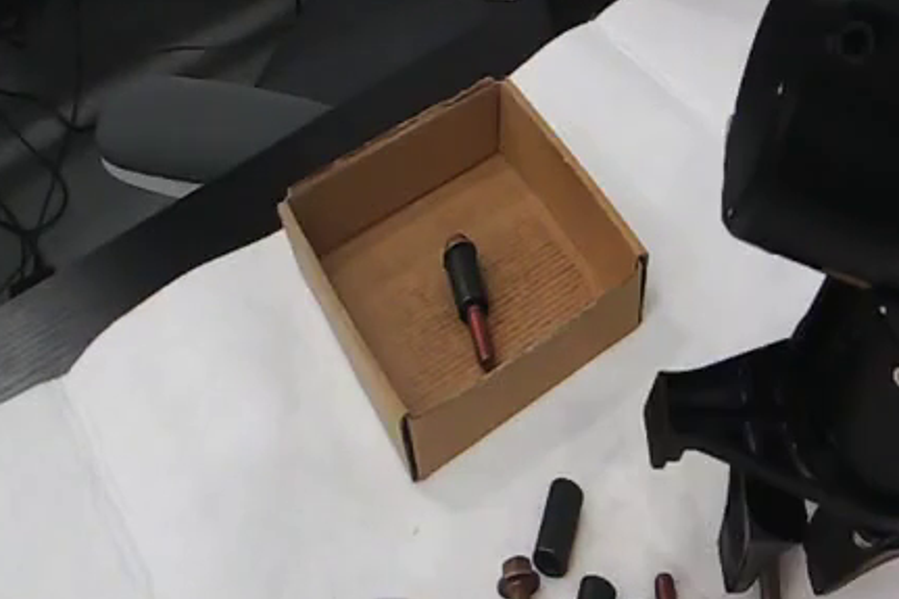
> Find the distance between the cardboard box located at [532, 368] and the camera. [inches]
18 in
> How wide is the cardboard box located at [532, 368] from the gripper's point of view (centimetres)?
14 cm
